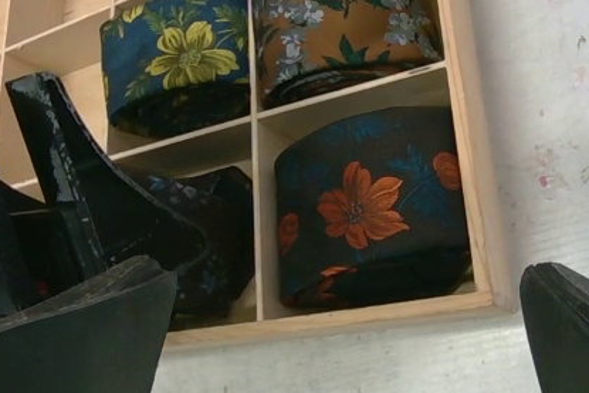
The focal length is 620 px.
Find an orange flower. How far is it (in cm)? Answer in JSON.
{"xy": [354, 206], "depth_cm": 26.9}
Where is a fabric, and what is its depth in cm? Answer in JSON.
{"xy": [173, 40], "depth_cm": 34.4}
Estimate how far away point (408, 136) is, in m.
0.27
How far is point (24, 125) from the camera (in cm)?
22.8
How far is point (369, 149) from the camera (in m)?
0.27
